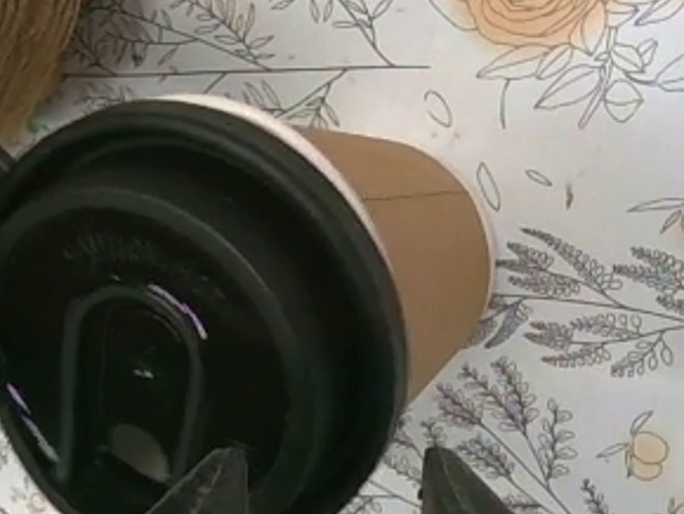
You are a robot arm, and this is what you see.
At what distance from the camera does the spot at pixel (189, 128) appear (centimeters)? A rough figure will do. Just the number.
16

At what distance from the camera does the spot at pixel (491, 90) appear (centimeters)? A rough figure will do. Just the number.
24

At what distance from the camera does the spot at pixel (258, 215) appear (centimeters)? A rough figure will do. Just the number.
15

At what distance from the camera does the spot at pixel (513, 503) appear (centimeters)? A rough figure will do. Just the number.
26

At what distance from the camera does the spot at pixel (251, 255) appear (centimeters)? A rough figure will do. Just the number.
15

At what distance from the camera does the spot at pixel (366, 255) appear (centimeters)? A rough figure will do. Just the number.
15

